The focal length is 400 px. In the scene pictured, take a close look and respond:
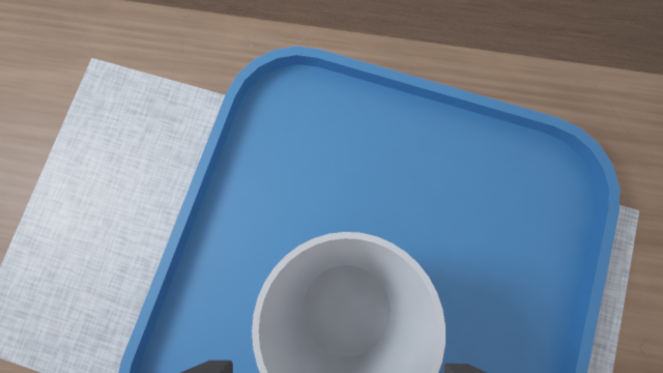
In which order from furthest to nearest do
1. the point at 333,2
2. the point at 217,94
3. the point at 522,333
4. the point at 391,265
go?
the point at 333,2
the point at 217,94
the point at 522,333
the point at 391,265

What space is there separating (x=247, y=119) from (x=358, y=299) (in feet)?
0.47

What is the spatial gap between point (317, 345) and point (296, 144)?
131 mm

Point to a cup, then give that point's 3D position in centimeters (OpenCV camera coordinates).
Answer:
(348, 311), at (1.1, 7.8, 25.3)

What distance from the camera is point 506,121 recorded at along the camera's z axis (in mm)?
277

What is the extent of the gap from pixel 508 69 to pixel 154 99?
254 millimetres

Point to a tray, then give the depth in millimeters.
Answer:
(404, 182), 271 millimeters

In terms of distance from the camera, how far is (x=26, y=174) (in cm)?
28.2

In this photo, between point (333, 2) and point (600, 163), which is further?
point (333, 2)

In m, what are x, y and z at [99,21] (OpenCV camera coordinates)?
(-0.174, -0.124, 0.303)

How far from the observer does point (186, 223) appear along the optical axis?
258mm

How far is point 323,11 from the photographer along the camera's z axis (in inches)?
49.45

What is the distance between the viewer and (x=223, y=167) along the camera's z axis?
0.905 ft

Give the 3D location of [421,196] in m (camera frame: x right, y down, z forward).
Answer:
(0.060, 0.007, 0.269)

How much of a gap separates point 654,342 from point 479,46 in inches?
44.45

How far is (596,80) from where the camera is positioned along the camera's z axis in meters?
0.28

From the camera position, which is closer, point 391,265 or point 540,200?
point 391,265

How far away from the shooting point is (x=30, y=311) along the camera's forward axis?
26.4 cm

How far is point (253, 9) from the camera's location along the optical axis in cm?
126.3
